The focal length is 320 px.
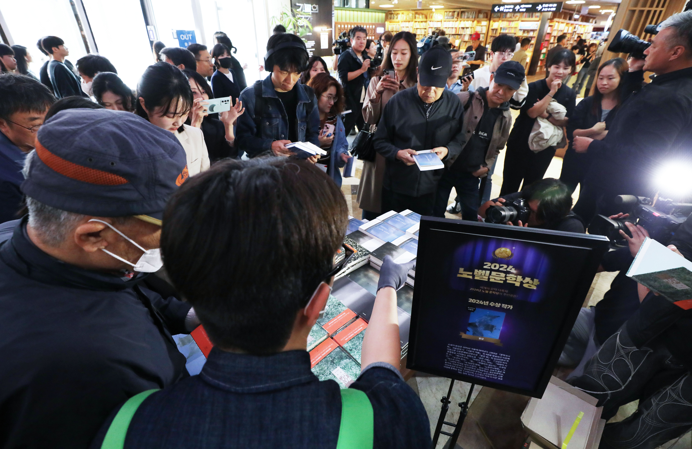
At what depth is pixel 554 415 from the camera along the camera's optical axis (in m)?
1.32

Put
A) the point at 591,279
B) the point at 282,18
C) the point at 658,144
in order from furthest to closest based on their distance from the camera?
the point at 282,18 > the point at 658,144 > the point at 591,279

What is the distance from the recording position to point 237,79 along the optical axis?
5266mm

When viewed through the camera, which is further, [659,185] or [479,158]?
[479,158]

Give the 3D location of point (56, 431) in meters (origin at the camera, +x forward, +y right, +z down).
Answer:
(0.58, -0.53, 0.38)

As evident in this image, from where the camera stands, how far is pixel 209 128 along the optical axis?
8.22 ft

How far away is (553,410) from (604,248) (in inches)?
38.8

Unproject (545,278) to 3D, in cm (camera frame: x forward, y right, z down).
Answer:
(80, 50, 14)

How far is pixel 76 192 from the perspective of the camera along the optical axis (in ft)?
2.23

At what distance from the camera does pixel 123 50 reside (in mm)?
6113

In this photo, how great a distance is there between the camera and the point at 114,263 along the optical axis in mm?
787

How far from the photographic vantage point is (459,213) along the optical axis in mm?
3801

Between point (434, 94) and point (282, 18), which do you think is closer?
point (434, 94)

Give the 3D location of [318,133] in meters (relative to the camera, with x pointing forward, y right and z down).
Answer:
(2.87, -0.25, -0.83)

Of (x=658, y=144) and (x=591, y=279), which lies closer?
(x=591, y=279)

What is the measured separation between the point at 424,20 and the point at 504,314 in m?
19.0

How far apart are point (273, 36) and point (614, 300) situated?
2.87m

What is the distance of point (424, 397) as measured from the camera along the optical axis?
189 centimetres

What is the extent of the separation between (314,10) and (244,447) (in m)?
10.4

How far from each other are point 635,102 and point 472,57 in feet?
14.6

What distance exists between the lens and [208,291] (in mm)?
534

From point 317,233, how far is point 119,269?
595 millimetres

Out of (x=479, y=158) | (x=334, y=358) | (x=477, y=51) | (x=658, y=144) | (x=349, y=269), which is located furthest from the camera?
(x=477, y=51)
